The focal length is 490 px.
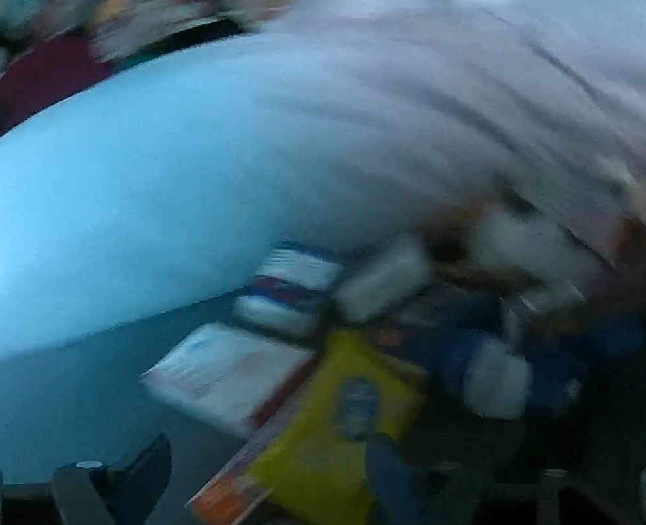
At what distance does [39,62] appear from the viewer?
1241 millimetres

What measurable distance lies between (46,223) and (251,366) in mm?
227

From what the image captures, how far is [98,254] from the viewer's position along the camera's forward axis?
368 millimetres

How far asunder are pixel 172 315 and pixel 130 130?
0.160 meters

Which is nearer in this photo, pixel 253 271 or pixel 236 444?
pixel 236 444

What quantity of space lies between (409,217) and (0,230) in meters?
0.345

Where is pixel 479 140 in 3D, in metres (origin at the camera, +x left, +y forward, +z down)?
(-0.127, 0.376, -0.100)

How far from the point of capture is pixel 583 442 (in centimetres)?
19.3

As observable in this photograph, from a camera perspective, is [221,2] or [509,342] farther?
[221,2]

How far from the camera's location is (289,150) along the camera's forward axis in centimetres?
37.8

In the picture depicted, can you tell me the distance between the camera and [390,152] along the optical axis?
0.377 metres

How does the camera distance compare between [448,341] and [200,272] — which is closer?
[448,341]

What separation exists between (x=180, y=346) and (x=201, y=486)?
0.357 feet

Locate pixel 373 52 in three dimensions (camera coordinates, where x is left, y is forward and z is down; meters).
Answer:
(-0.049, 0.417, -0.192)

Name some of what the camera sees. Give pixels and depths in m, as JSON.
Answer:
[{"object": "yellow packet", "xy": [333, 433], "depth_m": 0.210}, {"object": "orange-ended box", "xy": [238, 491], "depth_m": 0.200}]

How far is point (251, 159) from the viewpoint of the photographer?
37.7 cm

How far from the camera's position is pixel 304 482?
0.195m

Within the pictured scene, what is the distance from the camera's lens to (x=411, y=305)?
0.271 m
